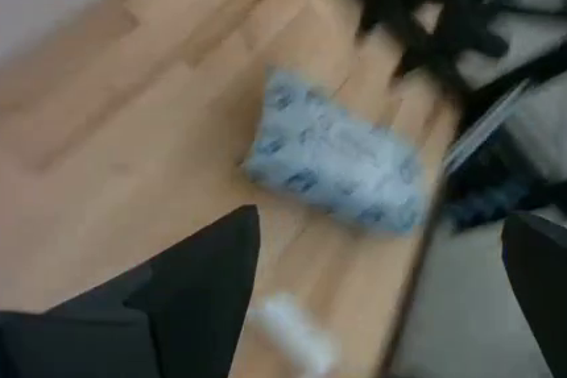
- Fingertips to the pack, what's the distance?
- The gap is 11 inches.
